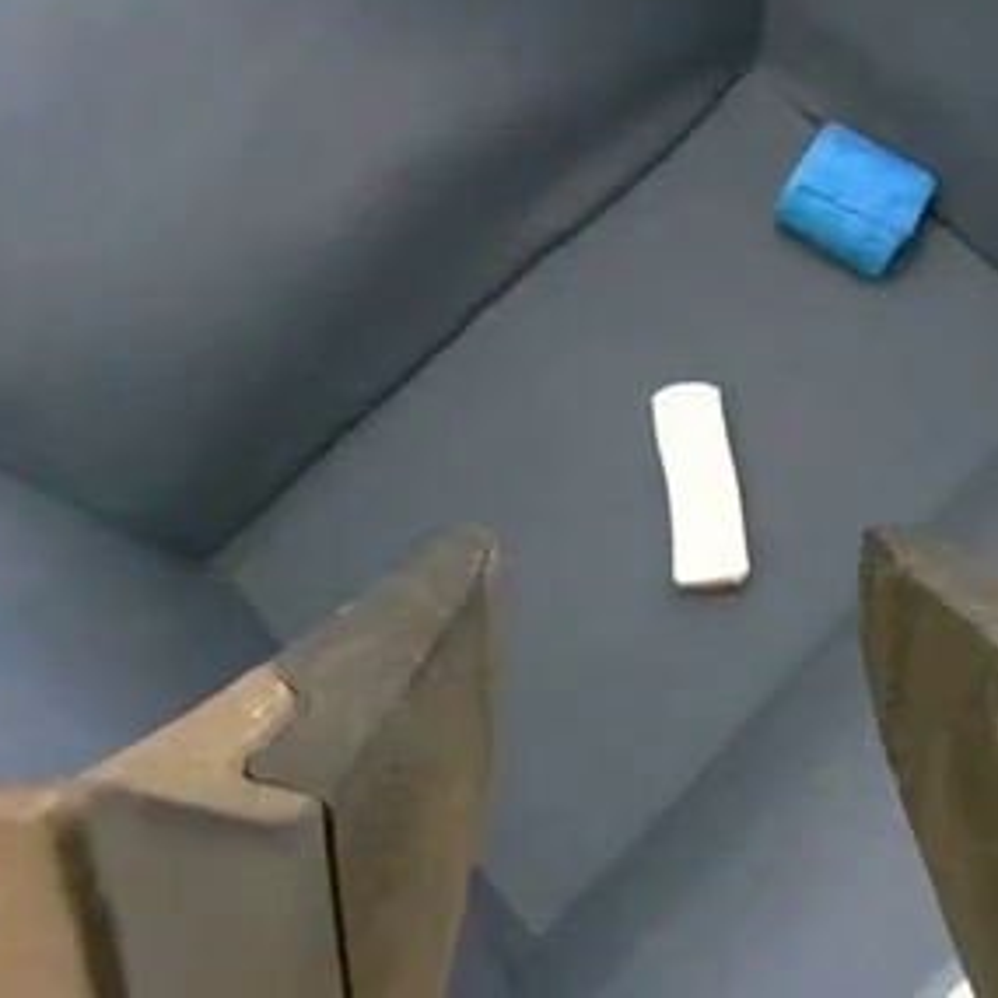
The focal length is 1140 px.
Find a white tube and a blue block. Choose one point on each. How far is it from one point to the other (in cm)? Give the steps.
White tube: pixel (698, 481), depth: about 44.5 cm
Blue block: pixel (856, 194), depth: about 46.8 cm
Offset across the image: about 13.4 cm
Depth offset = 46.8 - 44.5 = 2.3 cm
Straight-line distance = sqrt(offset across the image^2 + depth offset^2) = sqrt(13.4^2 + 2.3^2) = 13.6 cm
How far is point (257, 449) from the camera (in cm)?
43.2
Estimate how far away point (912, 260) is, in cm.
48.9
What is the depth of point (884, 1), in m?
0.439
